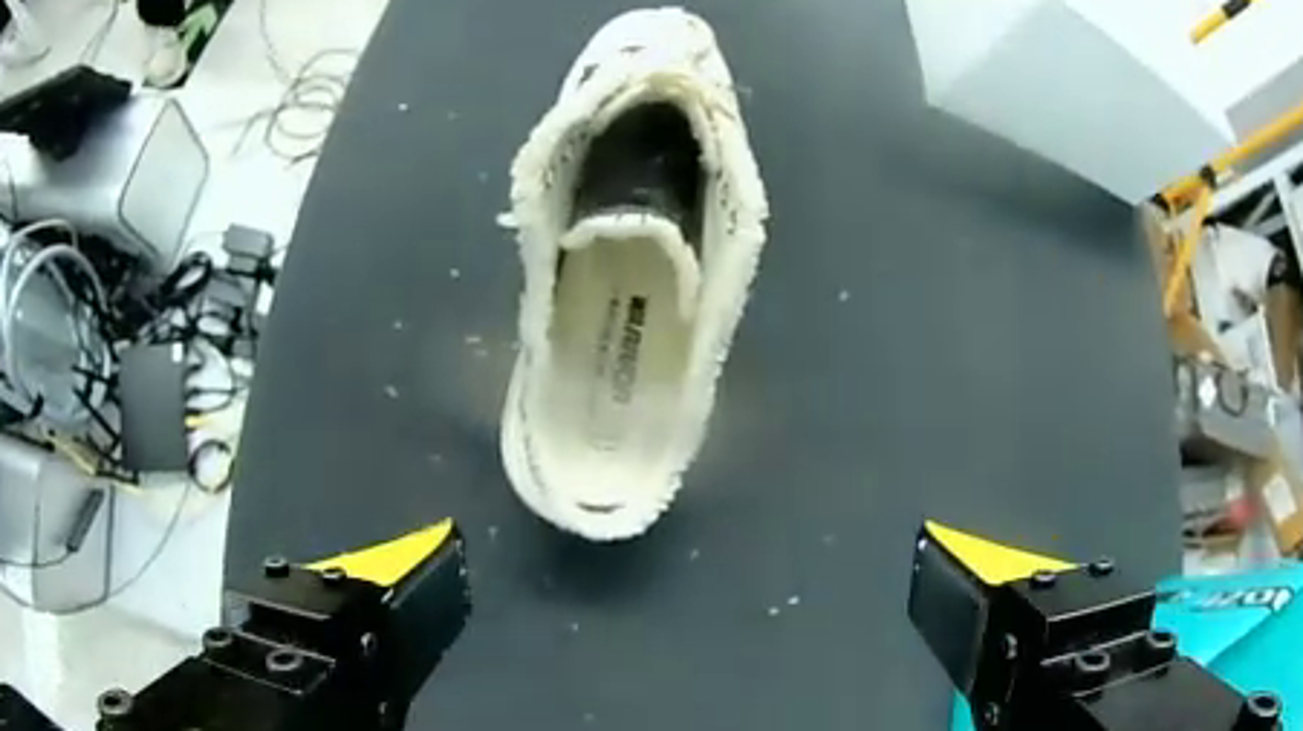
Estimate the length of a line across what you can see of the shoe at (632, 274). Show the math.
True size ≈ 8.0 cm
Endpoints: (524, 274), (752, 274)
Apparent size = 752 − 524 = 228 px
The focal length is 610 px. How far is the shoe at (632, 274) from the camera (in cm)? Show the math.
Distance from the camera = focal length × true size / apparent size = 610 × 8.0 / 228 = 21.4 cm
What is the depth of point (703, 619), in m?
0.259
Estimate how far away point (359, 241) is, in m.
0.260
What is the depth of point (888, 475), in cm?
31.4
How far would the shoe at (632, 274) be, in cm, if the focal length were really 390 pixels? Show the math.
Distance from the camera = focal length × true size / apparent size = 390 × 8.0 / 228 = 13.7 cm
